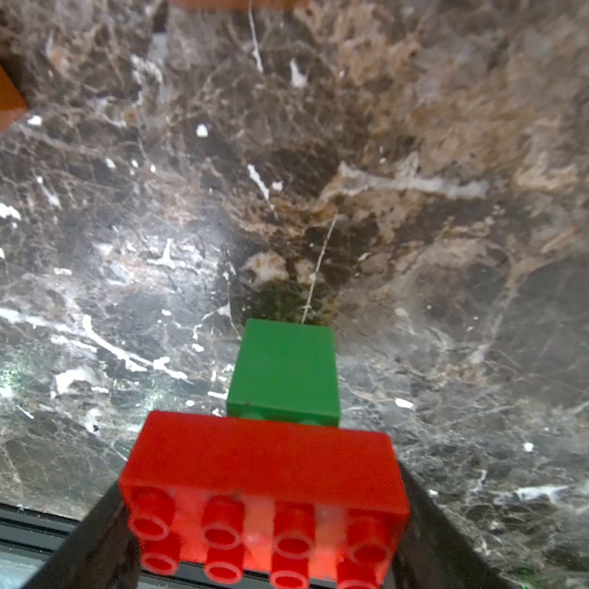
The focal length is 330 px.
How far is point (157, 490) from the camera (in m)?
0.073
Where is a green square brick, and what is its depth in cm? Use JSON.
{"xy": [285, 372], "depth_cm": 10.0}
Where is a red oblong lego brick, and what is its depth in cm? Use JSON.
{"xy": [262, 458], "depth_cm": 7.7}
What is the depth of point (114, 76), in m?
0.092
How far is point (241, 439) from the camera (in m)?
0.081
